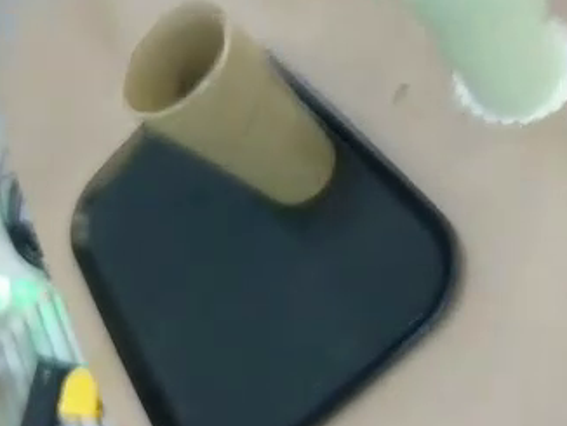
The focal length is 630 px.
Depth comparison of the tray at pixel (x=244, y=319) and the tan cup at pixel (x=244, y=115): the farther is the tray.
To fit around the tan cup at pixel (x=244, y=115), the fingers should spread 73 mm.
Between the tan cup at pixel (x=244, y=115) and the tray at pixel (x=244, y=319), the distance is 161 mm.
